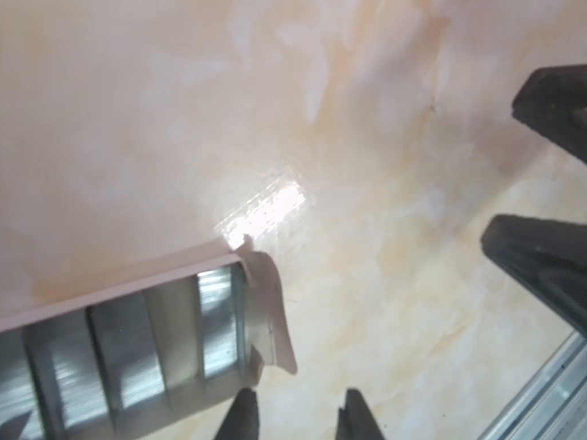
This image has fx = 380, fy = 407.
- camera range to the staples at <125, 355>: 0.105 m.
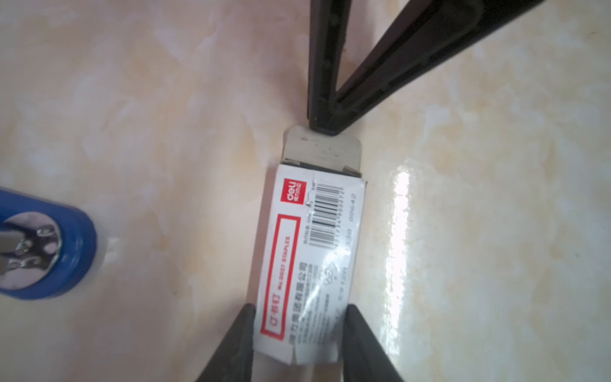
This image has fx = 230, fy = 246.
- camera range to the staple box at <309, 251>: 0.092 m.
